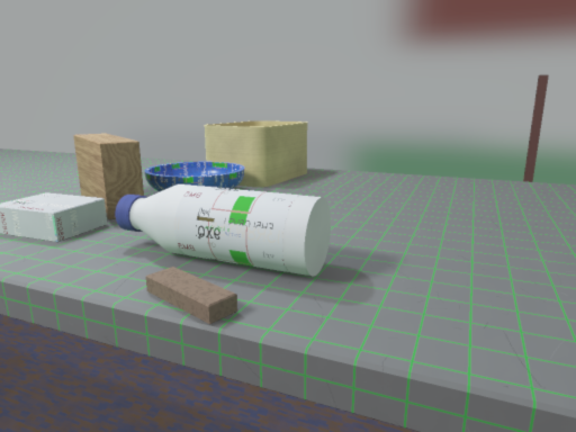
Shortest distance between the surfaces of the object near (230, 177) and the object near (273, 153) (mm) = 12 millimetres
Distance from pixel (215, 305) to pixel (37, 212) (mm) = 225 millimetres
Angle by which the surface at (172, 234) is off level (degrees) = 82°
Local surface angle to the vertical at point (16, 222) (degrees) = 0°
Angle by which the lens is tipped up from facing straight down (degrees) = 75°
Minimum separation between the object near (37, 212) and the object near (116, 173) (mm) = 13 millimetres
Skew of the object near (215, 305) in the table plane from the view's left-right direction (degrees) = 41°
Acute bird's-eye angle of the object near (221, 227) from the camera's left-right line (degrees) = 23°
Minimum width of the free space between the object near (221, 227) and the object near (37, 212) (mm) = 60 millimetres
